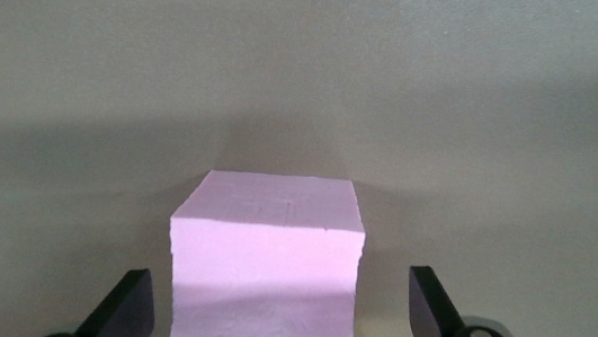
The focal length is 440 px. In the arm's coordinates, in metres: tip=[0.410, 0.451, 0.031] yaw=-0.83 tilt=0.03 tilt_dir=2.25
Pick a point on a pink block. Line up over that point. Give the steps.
Pink block: pixel (267, 290)
Going straight down, the gripper lands at: (281, 275)
Offset right in the picture ≈ -0.003 m
Offset up in the picture ≈ 0.009 m (measured parallel to the ground, though from here the point appears below the landing spot)
Picture right, in the arm's axes = (cos(yaw), sin(yaw)) = (cos(-0.83), sin(-0.83)) = (0.675, -0.738)
Picture up, in the arm's axes = (-sin(yaw), cos(yaw)) = (0.738, 0.675)
Move = offset right × picture right + offset up × picture up = -0.003 × (0.675, -0.738) + 0.009 × (0.738, 0.675) = (0.005, 0.008) m
New position = tip + move = (0.410, 0.451) + (0.005, 0.008) = (0.415, 0.459) m
Distance to move = √(0.005² + 0.008²) = 0.009 m
Lined up before moving (within 0.02 m)? 0.009 < 0.02, so yes
